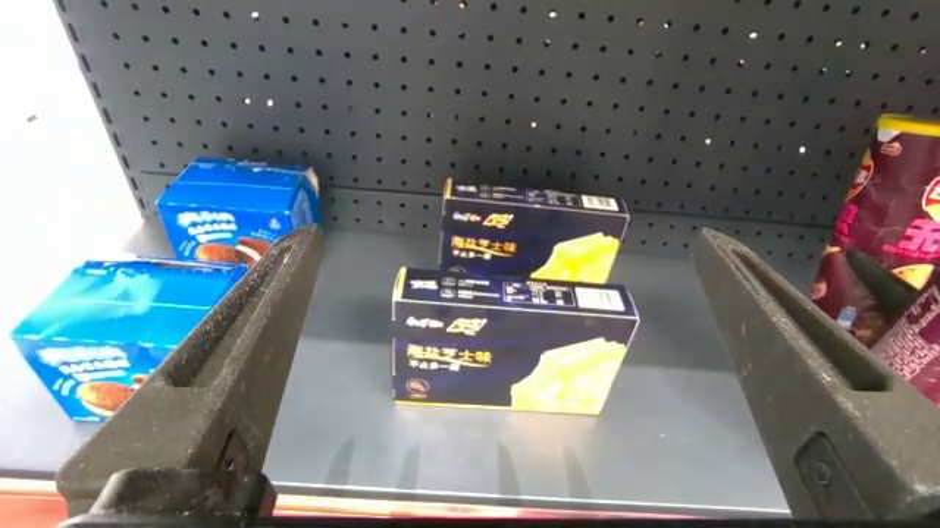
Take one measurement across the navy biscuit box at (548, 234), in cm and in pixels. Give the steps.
Real span ≈ 15.8 cm
Opposite edges: (442, 224), (620, 242)
Span in the image = √((620 - 442)² + (242 - 224)²) = 179 px
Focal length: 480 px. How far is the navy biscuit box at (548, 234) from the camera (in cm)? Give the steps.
Depth = focal length · real span / span in the image = 480 · 15.8 / 179 = 42.4 cm
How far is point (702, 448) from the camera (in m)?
0.357
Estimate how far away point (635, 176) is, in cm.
53.4
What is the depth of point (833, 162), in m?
0.520
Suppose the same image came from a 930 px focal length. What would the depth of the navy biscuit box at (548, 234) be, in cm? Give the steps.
Depth = focal length · real span / span in the image = 930 · 15.8 / 179 = 82.1 cm
